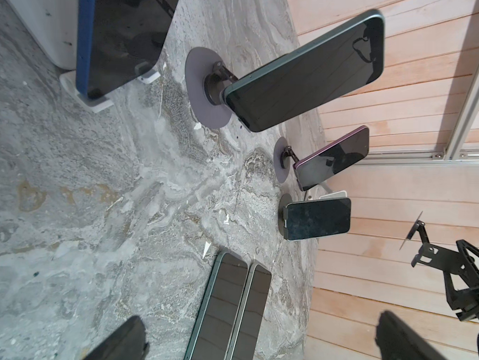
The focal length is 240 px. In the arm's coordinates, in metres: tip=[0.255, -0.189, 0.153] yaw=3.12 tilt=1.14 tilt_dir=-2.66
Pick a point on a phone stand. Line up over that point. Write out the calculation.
Phone stand: pixel (209, 77)
Spot straight below the gripper: (69, 273)
Error right in the picture ~ 0.130 m
Error up in the picture ~ 0.171 m
Picture right, in the arm's axes = (cos(yaw), sin(yaw)) = (cos(3.12), sin(3.12)) = (-1.000, 0.022)
Picture up, in the arm's axes = (-sin(yaw), cos(yaw)) = (-0.022, -1.000)
Move = error right * picture right + error up * picture up = 0.130 * (-1.000, 0.022) + 0.171 * (-0.022, -1.000) = (-0.134, -0.168) m
Target = tip + move = (0.255, -0.189) + (-0.134, -0.168) = (0.121, -0.357) m
Length of the move = sqrt((-0.134)**2 + (-0.168)**2) = 0.215 m
Already lined up (within 0.02 m)? 0.215 >= 0.02, so no
